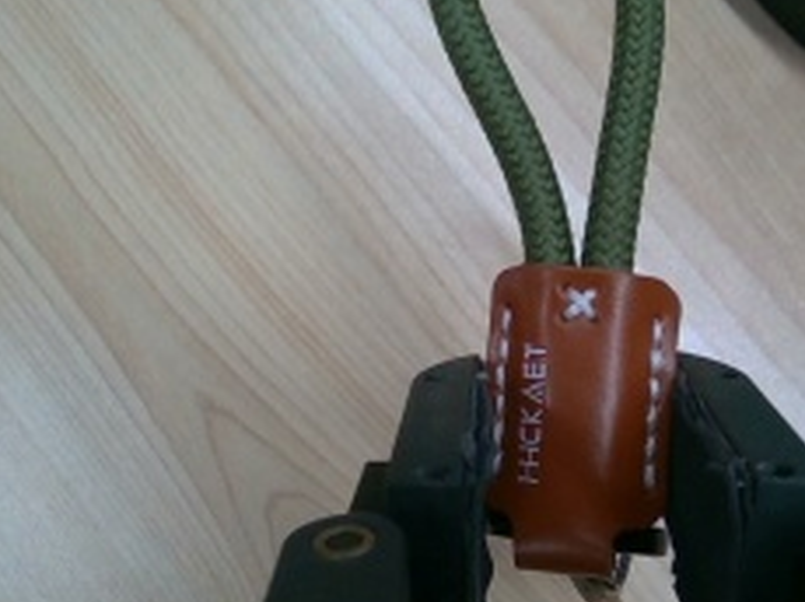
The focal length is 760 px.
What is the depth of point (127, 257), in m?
0.197
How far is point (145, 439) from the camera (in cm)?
19.3
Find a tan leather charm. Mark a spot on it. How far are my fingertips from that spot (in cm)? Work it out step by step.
Where the fingertips would meet: at (570, 418), depth ≈ 11.2 cm
Tan leather charm: at (579, 358), depth ≈ 9.2 cm
Ahead = object depth - fingertip depth = 9.2 - 11.2 = -2.0 cm
Right of the fingertips ≈ 0.0 cm
Down from the fingertips ≈ -0.8 cm
Total distance = √(ahead² + right² + down²) = √((-2.0)² + 0.0² + (-0.8)²) = 2.2 cm
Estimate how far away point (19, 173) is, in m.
0.199
